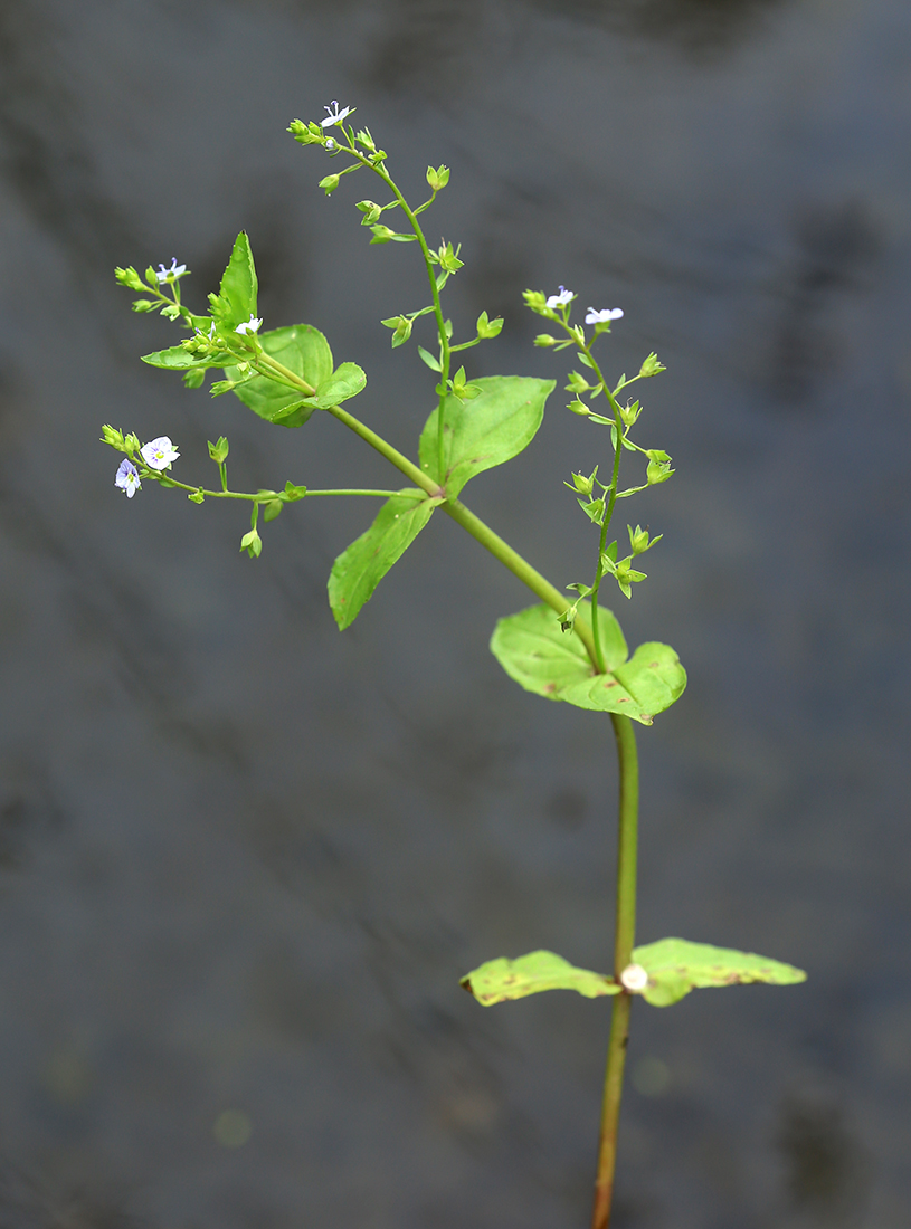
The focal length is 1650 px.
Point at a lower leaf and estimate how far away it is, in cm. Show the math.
Pixel: (533, 979)
Edges: (461, 980), (613, 979)
Apparent span = √((613 − 461)² + (980 − 979)²) = 152 px
True span ≈ 2.2 cm
Depth = focal length × true span ÷ apparent span = 1650 × 2.2 ÷ 152 = 23.9 cm
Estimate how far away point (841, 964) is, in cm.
28.2
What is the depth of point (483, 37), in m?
0.320
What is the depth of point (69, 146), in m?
0.317
